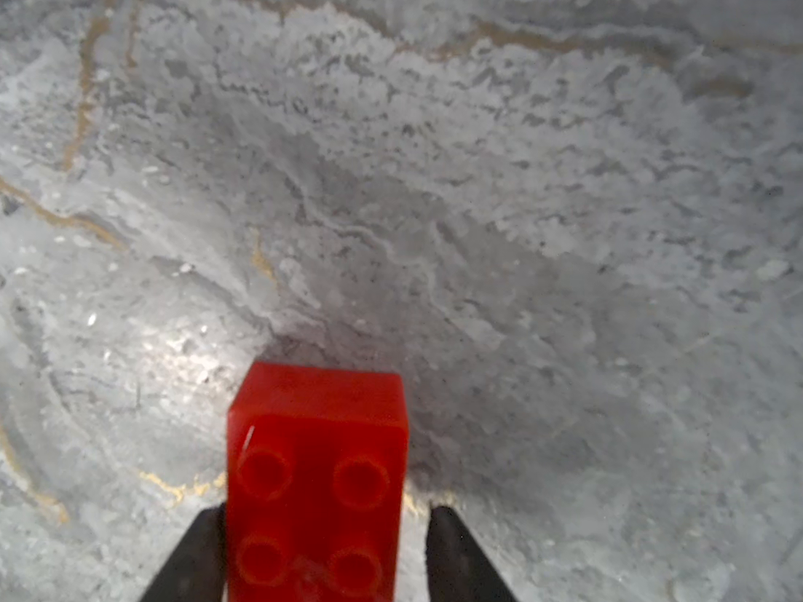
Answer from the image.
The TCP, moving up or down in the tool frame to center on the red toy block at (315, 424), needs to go 28 mm up.
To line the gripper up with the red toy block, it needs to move 3 mm to the left.
